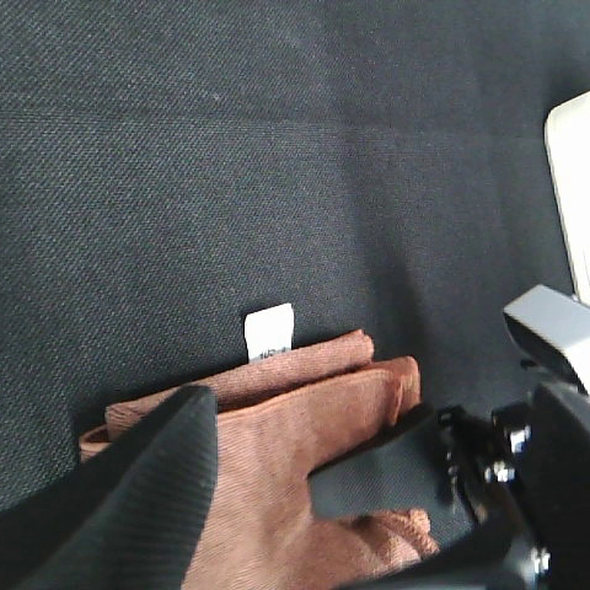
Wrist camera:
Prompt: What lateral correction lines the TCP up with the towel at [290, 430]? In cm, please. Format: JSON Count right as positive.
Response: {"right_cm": -3.8}

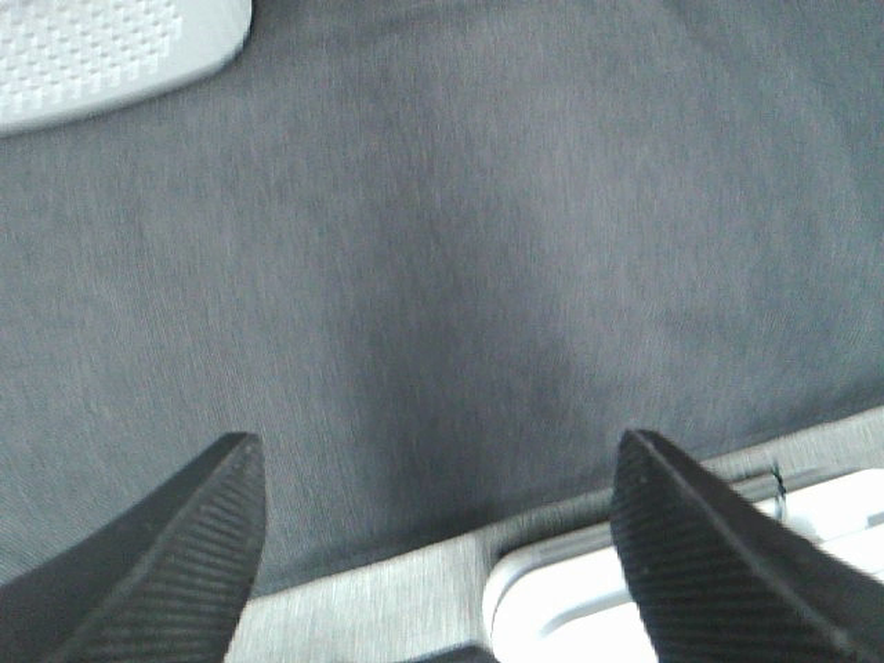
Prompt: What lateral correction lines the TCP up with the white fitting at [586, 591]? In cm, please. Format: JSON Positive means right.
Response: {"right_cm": 7.2}

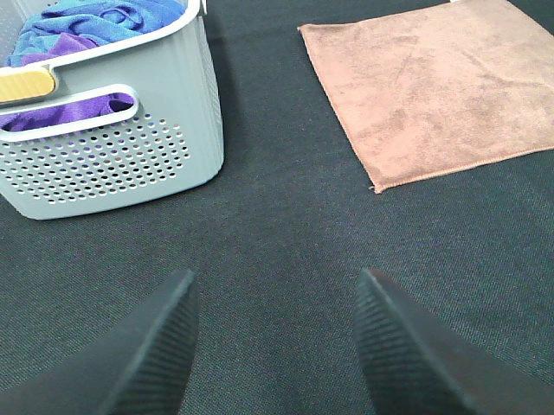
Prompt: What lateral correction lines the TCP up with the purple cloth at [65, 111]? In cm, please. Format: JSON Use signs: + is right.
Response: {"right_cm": -17.7}

